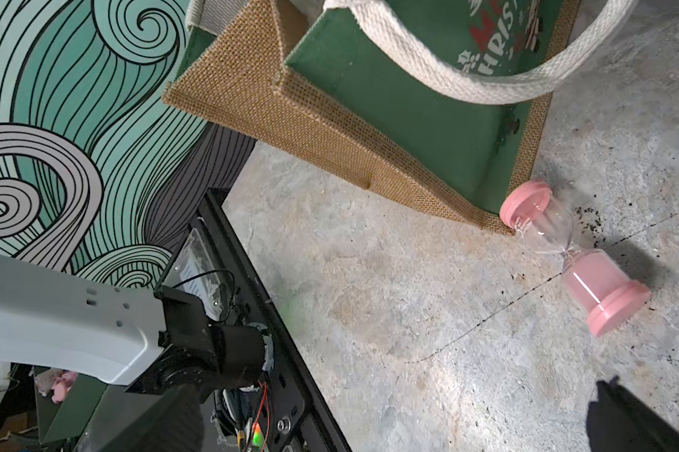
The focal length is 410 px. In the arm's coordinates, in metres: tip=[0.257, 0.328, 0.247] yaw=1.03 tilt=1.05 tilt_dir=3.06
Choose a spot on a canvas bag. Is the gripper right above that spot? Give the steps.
Canvas bag: at (420, 8)
Spot straight below the gripper: (607, 390)
Error right in the image ≈ -0.014 m
Error up in the image ≈ 0.161 m
Image right, in the arm's axes = (cos(yaw), sin(yaw)) = (cos(1.03), sin(1.03)) = (0.515, 0.857)
Image up, in the arm's axes = (-sin(yaw), cos(yaw)) = (-0.857, 0.515)
Move = error right · image right + error up · image up = -0.014 · (0.515, 0.857) + 0.161 · (-0.857, 0.515) = (-0.145, 0.071) m
Goal = tip + move = (0.257, 0.328) + (-0.145, 0.071) = (0.112, 0.399) m
Length of the move = √((-0.145)² + 0.071²) = 0.161 m
Lined up (within 0.02 m)? 0.161 ≥ 0.02, so no
